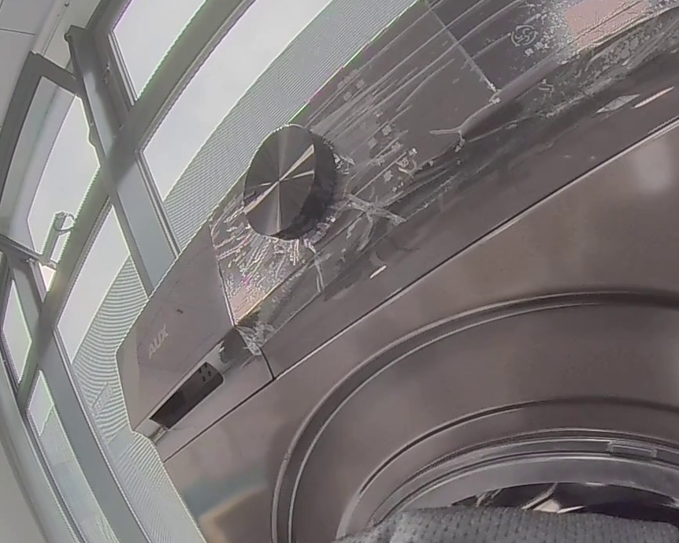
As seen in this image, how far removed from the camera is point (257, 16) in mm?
1377

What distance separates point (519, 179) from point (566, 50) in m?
0.06

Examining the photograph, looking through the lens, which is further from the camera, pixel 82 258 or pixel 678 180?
pixel 82 258

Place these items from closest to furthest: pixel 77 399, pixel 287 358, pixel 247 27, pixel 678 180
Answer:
pixel 678 180
pixel 287 358
pixel 247 27
pixel 77 399

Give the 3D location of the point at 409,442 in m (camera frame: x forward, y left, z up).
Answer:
(0.208, -0.037, -0.093)

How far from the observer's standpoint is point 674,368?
13.1cm

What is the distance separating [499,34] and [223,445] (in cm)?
30.9

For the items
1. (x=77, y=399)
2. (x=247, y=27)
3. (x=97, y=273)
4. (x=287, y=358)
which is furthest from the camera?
(x=77, y=399)

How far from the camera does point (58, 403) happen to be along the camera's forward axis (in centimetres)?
231.3

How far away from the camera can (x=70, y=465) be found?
2.35 m

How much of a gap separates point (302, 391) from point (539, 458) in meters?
0.14

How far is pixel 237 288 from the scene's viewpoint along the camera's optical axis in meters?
0.25

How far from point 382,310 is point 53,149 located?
107.76 inches

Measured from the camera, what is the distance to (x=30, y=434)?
3062 mm

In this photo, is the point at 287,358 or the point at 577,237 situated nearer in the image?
the point at 577,237

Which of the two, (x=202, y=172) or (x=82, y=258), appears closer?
(x=202, y=172)

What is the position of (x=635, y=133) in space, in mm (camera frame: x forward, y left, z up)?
(134, -110, 59)

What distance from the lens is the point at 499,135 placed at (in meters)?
0.16

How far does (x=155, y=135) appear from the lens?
5.580 feet

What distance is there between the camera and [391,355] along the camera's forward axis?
20.4 cm

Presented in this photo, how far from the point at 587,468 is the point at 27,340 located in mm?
3607

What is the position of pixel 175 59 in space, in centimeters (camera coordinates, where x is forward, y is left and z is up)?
(161.8, 67.6, 88.3)

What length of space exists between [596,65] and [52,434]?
11.575 feet
